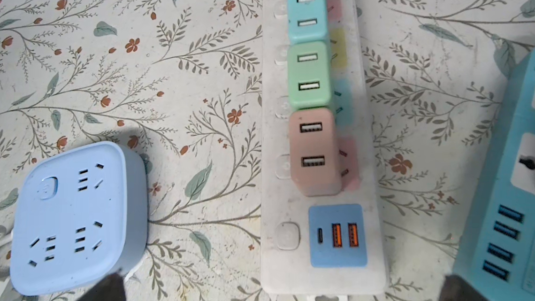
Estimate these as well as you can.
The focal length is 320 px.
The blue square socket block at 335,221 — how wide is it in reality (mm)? approx. 34 mm
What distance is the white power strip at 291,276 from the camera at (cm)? approx. 19.4 cm
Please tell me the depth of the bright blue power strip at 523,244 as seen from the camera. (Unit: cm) approx. 17.4 cm
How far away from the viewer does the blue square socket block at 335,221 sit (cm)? approx. 20.0 cm
